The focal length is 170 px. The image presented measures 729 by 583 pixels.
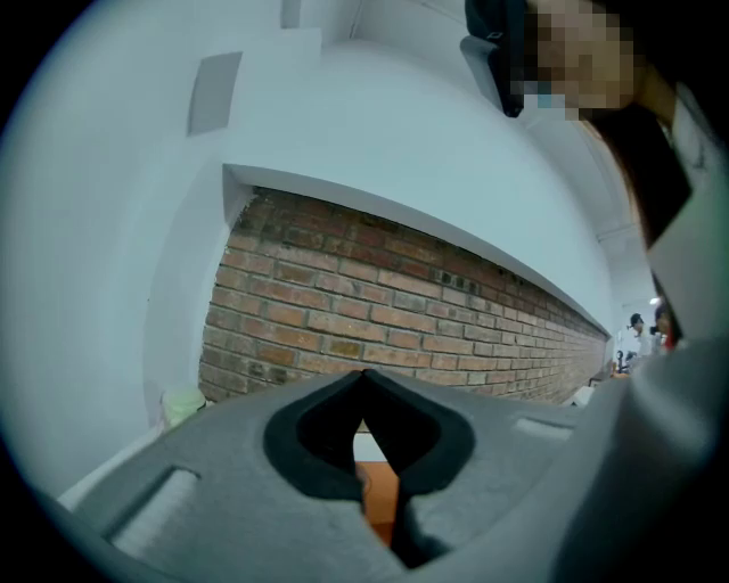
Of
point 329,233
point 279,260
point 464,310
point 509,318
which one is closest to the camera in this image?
point 279,260

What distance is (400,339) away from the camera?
0.522 meters

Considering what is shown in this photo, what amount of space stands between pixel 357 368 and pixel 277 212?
1.765 feet

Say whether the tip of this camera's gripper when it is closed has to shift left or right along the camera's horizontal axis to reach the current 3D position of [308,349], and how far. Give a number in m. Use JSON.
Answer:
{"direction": "left", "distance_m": 0.168}

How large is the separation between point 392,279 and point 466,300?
31.4 cm

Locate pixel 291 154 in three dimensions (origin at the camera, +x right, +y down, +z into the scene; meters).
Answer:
(-0.191, -0.346, 0.357)

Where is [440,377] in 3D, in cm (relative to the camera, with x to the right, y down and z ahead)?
(26.4, 31.4, 53.7)

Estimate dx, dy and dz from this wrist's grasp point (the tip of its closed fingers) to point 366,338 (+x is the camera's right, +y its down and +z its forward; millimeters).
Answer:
(-5, 97, 388)

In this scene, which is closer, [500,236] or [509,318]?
[500,236]

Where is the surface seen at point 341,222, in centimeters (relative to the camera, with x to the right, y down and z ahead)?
(-7.6, -20.9, 52.5)

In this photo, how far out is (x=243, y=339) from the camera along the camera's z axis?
0.416m

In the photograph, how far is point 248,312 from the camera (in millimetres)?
430

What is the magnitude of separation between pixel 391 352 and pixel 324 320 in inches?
8.93

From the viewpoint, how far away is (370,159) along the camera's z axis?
40.9 centimetres

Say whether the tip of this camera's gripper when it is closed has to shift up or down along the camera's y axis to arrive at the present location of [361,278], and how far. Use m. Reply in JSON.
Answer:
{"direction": "up", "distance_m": 0.083}

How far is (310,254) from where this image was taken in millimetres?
491

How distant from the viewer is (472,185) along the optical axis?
19.66 inches

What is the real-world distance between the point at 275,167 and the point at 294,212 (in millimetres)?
160

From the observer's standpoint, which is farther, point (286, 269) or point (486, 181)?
point (486, 181)

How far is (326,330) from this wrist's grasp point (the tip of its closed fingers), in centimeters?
38.9

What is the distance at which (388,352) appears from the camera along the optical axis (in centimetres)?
50.8

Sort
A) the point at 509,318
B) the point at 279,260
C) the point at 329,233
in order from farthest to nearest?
the point at 509,318, the point at 329,233, the point at 279,260

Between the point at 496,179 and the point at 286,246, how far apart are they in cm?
86.1

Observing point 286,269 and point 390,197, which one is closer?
point 390,197

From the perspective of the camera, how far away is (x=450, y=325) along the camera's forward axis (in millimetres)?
571

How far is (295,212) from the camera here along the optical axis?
49.5 cm

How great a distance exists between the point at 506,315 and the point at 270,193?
3.488 ft
